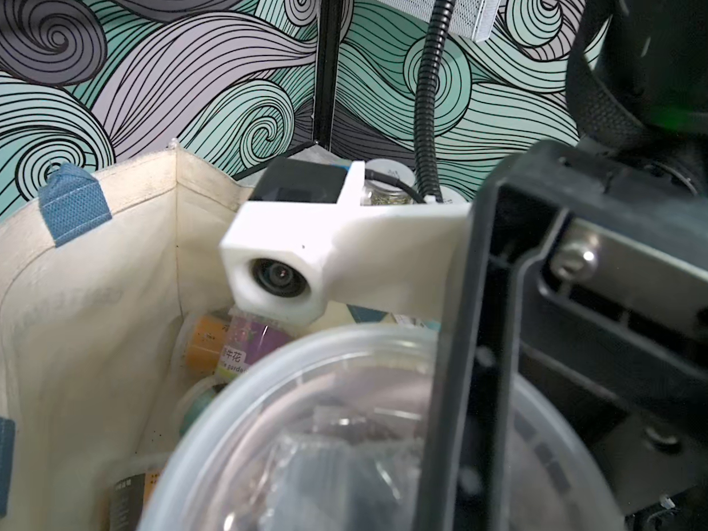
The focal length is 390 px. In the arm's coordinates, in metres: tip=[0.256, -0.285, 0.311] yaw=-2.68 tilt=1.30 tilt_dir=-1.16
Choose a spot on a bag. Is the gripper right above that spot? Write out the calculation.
Bag: at (15, 494)
Spot straight below the gripper: (388, 487)
Offset right in the picture ≈ -0.143 m
Offset up in the picture ≈ 0.024 m
Picture right, in the arm's axes = (cos(yaw), sin(yaw)) = (cos(-2.68), sin(-2.68)) = (-0.895, -0.445)
Picture up, in the arm's axes = (-sin(yaw), cos(yaw)) = (0.445, -0.895)
Move = offset right × picture right + offset up × picture up = -0.143 × (-0.895, -0.445) + 0.024 × (0.445, -0.895) = (0.139, 0.042) m
Goal = tip + move = (0.256, -0.285) + (0.139, 0.042) = (0.395, -0.243) m
Distance to move = √(0.139² + 0.042²) = 0.145 m
Lined up (within 0.02 m)? 0.145 ≥ 0.02, so no
